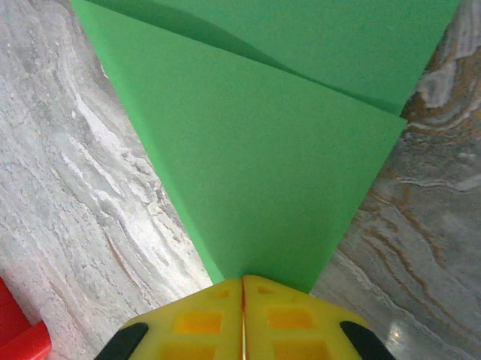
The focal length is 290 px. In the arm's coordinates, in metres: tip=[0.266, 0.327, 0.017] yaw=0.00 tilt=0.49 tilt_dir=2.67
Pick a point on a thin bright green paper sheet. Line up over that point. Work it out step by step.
Thin bright green paper sheet: at (267, 157)
Going straight down, the gripper lands at: (247, 288)
Gap right in the image ≈ 0.009 m
Gap up in the image ≈ 0.044 m
Image right, in the arm's axes = (cos(yaw), sin(yaw)) = (cos(0.00), sin(0.00)) = (1.000, 0.000)
Image up, in the arm's axes = (-sin(yaw), cos(yaw)) = (0.000, 1.000)
Move = gap right × image right + gap up × image up = 0.009 × (1.000, 0.000) + 0.044 × (0.000, 1.000) = (0.009, 0.044) m
Goal = tip + move = (0.266, 0.327) + (0.009, 0.044) = (0.275, 0.371) m
Length of the move = √(0.009² + 0.044²) = 0.045 m
Lined up before the move (within 0.02 m)? 0.045 ≥ 0.02, so no
